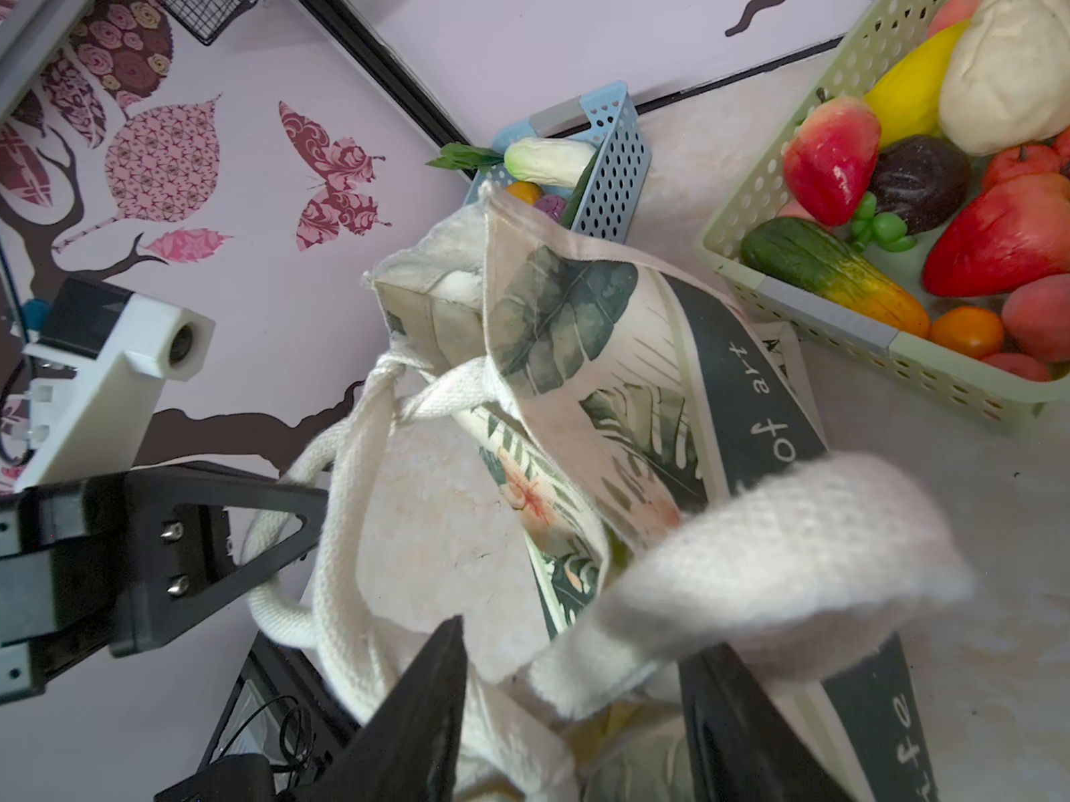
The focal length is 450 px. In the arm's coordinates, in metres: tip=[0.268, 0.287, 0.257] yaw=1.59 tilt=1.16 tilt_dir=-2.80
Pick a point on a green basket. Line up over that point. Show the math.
Green basket: at (988, 393)
Where the gripper would land: (812, 674)
Error right in the image ≈ 0.115 m
Error up in the image ≈ 0.092 m
Image right, in the arm's axes = (cos(yaw), sin(yaw)) = (cos(1.59), sin(1.59)) = (-0.019, 1.000)
Image up, in the arm's axes = (-sin(yaw), cos(yaw)) = (-1.000, -0.019)
Move = error right × image right + error up × image up = 0.115 × (-0.019, 1.000) + 0.092 × (-1.000, -0.019) = (-0.094, 0.113) m
New position = tip + move = (0.268, 0.287) + (-0.094, 0.113) = (0.174, 0.400) m
Distance to move = √((-0.094)² + 0.113²) = 0.147 m
Lined up to begin with (within 0.02 m)? 0.147 ≥ 0.02, so no
